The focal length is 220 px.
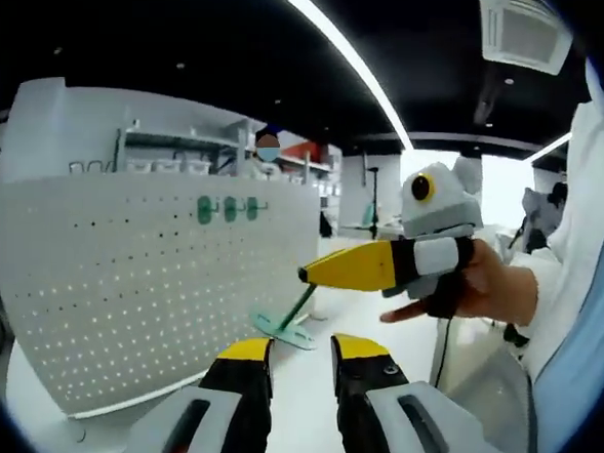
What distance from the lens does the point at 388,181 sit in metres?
5.148

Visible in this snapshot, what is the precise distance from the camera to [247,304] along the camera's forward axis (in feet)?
1.367

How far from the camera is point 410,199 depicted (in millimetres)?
190

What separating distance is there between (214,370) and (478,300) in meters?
0.220

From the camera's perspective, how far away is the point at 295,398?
0.969 feet

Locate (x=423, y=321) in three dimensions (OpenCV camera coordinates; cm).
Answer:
(37.0, 28.4, 54.5)

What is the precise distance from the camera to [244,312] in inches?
16.17

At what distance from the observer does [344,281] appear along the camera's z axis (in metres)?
0.111

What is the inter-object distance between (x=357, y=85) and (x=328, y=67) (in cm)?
68.5

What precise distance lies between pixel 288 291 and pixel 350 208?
484.6 cm

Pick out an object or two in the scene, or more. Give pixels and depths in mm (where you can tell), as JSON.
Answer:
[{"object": "white pegboard", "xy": [163, 292], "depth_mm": 272}, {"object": "green hook assembly", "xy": [286, 326]}]

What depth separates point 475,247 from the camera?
0.134 metres

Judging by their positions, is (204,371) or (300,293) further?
(300,293)

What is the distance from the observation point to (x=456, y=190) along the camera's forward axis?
0.488ft

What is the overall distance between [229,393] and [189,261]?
292 millimetres

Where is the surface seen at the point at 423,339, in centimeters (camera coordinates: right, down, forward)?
(32.0, 29.3, 45.1)

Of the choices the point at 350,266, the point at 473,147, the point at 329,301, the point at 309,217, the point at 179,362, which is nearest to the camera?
the point at 350,266

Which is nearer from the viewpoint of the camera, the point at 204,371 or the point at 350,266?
the point at 350,266
